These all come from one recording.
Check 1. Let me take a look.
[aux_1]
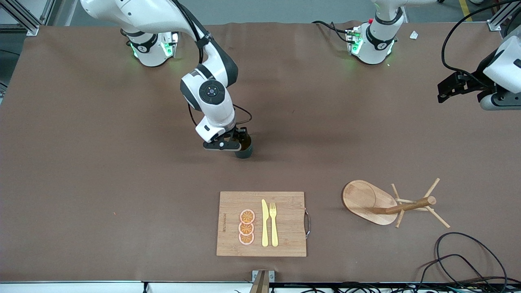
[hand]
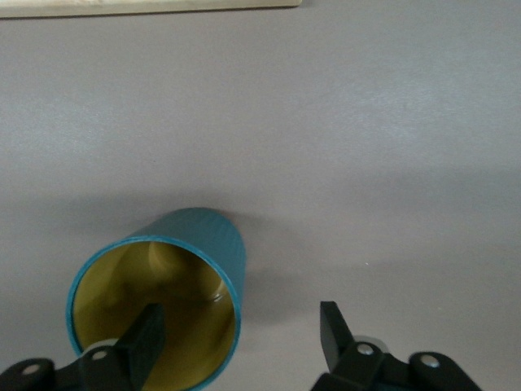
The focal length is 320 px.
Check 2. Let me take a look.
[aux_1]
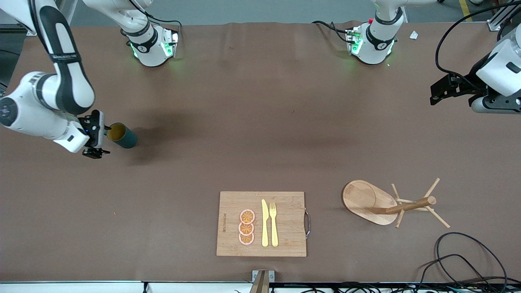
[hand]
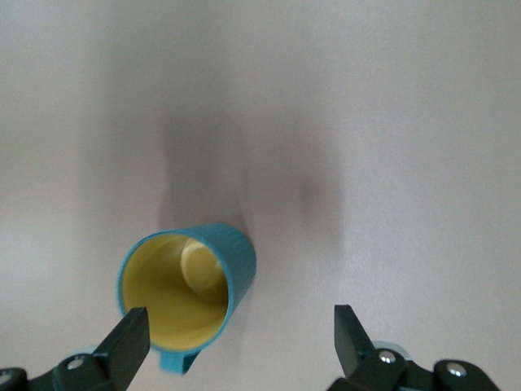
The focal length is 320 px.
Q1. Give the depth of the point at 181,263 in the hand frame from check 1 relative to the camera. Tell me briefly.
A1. 231mm.

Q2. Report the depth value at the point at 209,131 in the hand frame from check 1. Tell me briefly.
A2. Maybe 222mm.

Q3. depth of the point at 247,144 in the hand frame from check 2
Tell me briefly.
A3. It's roughly 291mm from the lens.

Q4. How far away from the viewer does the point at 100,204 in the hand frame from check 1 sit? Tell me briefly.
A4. About 227mm.

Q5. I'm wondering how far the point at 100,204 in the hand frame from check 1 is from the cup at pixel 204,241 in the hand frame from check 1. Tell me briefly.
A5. Approximately 120mm.

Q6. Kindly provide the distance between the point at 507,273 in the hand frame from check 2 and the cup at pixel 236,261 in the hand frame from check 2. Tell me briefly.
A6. They're about 219mm apart.

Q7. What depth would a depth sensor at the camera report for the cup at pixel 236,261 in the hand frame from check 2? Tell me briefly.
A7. It's roughly 232mm from the lens.

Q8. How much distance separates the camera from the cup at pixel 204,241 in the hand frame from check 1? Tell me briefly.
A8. Close to 150mm.

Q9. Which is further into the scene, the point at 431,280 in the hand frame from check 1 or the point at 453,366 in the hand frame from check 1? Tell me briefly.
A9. I'd go with the point at 431,280 in the hand frame from check 1.

